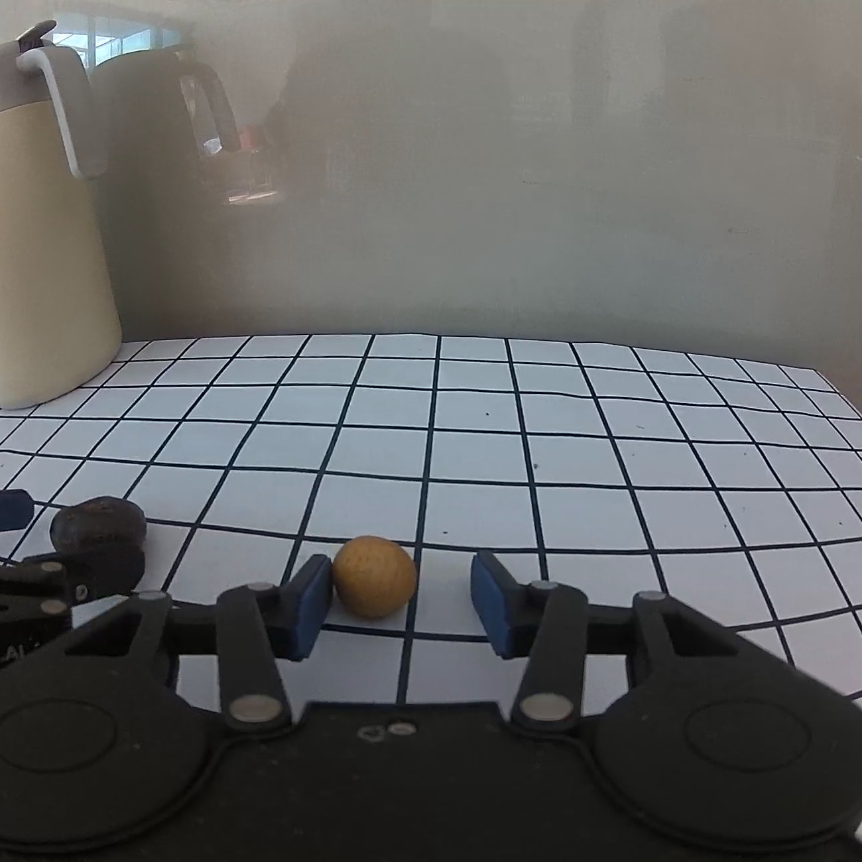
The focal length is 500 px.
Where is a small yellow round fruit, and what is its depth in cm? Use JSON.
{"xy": [372, 569], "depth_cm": 13.7}
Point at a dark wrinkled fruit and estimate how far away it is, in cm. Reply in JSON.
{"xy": [103, 519], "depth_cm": 16.4}
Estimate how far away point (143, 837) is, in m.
0.032
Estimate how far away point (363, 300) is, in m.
0.367
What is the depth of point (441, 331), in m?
0.374
